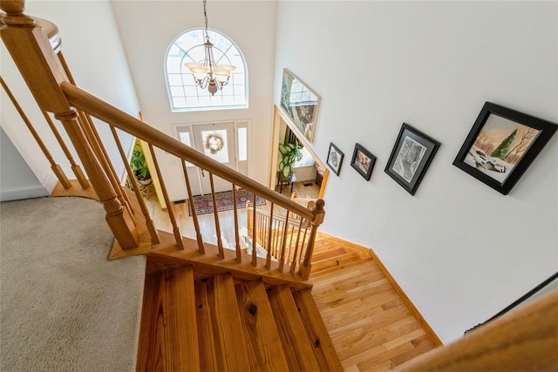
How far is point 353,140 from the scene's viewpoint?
2.61 meters

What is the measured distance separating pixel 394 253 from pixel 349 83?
5.76ft

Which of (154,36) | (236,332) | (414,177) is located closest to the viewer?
(236,332)

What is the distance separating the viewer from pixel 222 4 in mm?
3812

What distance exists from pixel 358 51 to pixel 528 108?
4.94 ft

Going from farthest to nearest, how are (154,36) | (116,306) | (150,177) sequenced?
(150,177)
(154,36)
(116,306)

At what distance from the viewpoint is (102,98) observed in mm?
2621

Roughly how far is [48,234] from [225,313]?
966mm

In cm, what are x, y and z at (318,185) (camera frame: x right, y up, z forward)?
(107, 2, 654)

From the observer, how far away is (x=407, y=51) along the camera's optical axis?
1.83 meters

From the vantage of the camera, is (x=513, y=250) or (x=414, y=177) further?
(x=414, y=177)

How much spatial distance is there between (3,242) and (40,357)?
69 centimetres

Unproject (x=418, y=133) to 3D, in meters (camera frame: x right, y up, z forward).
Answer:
(1.04, 0.39, 1.82)

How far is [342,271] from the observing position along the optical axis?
237 cm

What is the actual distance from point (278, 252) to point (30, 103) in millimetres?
2746

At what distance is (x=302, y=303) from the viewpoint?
1.83m

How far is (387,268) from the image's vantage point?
2396mm

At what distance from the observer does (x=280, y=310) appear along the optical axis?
5.38 feet

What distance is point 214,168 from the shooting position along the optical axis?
1109 millimetres

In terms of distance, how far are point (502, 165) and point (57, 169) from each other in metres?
2.51

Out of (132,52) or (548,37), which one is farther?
(132,52)

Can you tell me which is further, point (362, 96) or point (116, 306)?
point (362, 96)

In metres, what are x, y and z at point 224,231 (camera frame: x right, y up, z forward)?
(-1.09, -0.91, 4.86)
